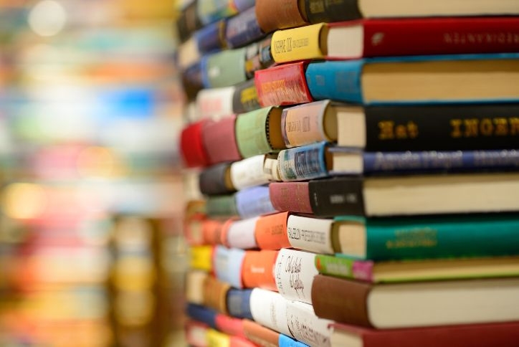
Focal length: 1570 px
1. width of the black book spine located at <337, 196>?
[A] 0.07 metres
[B] 0.04 metres
[B] 0.04 metres
2. Let's figure out how wide the yellow book spine located at <299, 43> is.
[A] 0.02 metres
[B] 0.01 metres
[C] 0.06 metres
[D] 0.03 metres
[D] 0.03 metres
3. Could you tell me the width of the book spine located at <341, 300>?
[A] 0.04 metres
[B] 0.03 metres
[A] 0.04 metres
4. How far away does the book spine located at <341, 300> sit from the point where this was shot?
[A] 0.95 metres
[B] 1.46 metres
[B] 1.46 metres
